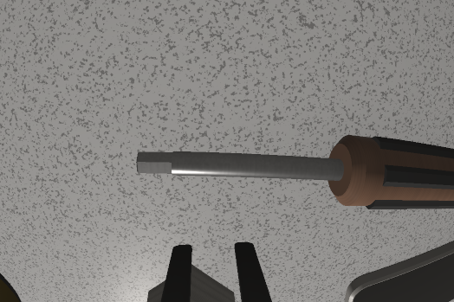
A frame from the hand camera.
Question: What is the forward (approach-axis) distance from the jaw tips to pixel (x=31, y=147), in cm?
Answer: Approximately 0.6 cm.

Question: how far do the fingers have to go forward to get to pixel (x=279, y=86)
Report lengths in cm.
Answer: About 0.6 cm.

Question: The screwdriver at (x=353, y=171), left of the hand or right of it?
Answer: My answer: right.

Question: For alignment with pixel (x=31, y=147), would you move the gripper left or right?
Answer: Looks like left.

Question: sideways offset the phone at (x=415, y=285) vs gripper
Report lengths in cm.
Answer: It comes to 11.9 cm to the right.

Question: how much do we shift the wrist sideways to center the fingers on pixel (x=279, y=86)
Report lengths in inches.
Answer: That's 0.8 in to the right.

